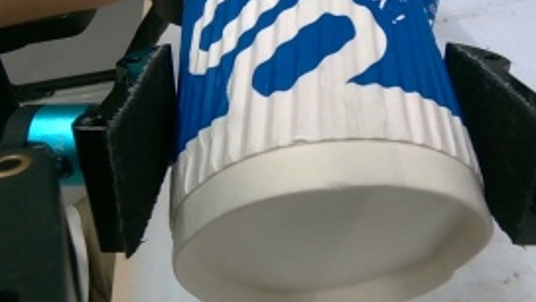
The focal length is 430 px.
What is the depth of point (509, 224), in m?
0.08
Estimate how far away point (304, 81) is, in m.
0.08
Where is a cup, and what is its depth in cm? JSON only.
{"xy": [330, 220], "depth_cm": 7.4}
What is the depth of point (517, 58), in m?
0.36
